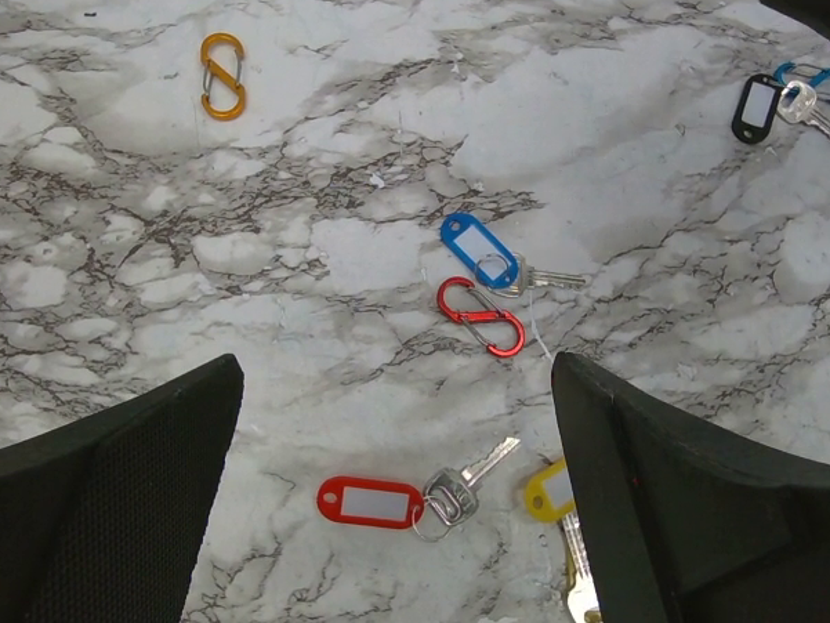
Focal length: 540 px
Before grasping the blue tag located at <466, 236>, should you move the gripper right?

Yes

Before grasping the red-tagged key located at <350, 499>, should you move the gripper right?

No

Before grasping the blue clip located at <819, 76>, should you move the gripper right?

Yes

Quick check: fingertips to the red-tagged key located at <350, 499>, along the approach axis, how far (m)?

0.006m or so.

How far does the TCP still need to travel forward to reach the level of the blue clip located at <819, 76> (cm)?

24.1cm in the pointing direction.

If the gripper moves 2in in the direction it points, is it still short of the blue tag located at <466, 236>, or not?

Yes

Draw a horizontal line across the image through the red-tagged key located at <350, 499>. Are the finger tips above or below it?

In the image, the finger tips are above the red-tagged key located at <350, 499>.

